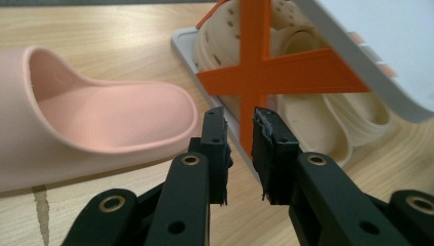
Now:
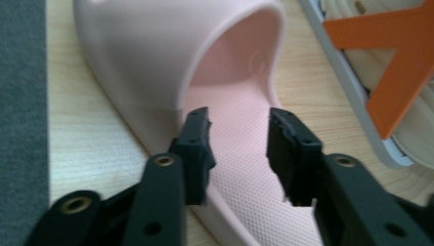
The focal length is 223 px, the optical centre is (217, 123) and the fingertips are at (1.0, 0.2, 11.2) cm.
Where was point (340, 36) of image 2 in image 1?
[210, 85]
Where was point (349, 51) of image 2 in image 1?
[220, 96]
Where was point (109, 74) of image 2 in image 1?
out of view
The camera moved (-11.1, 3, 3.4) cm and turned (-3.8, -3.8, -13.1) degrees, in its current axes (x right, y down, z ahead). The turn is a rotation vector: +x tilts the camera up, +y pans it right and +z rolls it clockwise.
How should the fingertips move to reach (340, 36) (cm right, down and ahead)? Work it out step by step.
Match in image 1: (210, 85)
Lens distortion: small
Without the rotation = (210, 85) rotated by (3.8, 3.8, 13.1) degrees = (235, 71)
Disparity in x = 235 - 340 = -105 px
Pixels from centre = 235 - 217 = 18 px
Depth = (focal length * move right - pixels from centre * move ahead) / disparity = (223 * (-11.1) - 18 * 3.4) / (-105) = (-2475.3 - 61.2) / (-105) = -2536.5 / (-105) = 24.2 cm
Right of the camera: about 13.5 cm
Down from the camera: about -9.5 cm
Offset = (right, down, depth) - fingertips = (13.5, -9.5, 24.2) - (1.0, 0.2, 11.2) = (12.5, -9.7, 13.0) cm
Between the fingers? no
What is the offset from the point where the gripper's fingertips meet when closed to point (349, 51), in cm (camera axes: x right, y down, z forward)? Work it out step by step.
Match in image 1: (220, 96)
Lens distortion: small
Without the rotation = (220, 96) rotated by (3.8, 3.8, 13.1) degrees = (243, 84)
Disparity in x = 243 - 349 = -106 px
Pixels from centre = 243 - 217 = 26 px
Depth = (focal length * move right - pixels from centre * move ahead) / disparity = (223 * (-11.1) - 26 * 3.4) / (-106) = (-2475.3 - 88.4) / (-106) = -2563.7 / (-106) = 24.2 cm
Right of the camera: about 14.5 cm
Down from the camera: about -7.8 cm
Offset = (right, down, depth) - fingertips = (14.5, -7.8, 24.2) - (1.0, 0.2, 11.2) = (13.5, -8.0, 13.0) cm
Between the fingers? no
